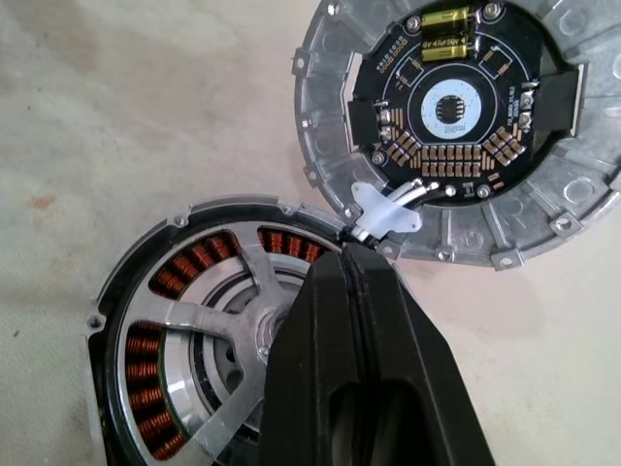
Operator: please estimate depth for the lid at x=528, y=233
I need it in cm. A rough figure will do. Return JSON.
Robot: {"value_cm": 10}
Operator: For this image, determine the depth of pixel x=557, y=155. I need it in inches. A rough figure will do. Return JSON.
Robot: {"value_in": 4}
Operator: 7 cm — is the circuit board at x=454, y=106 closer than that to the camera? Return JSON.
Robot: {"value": false}
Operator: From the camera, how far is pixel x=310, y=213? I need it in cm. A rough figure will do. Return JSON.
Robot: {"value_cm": 12}
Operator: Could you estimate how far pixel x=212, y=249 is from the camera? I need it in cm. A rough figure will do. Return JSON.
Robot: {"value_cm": 10}
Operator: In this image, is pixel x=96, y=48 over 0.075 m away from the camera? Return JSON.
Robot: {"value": true}
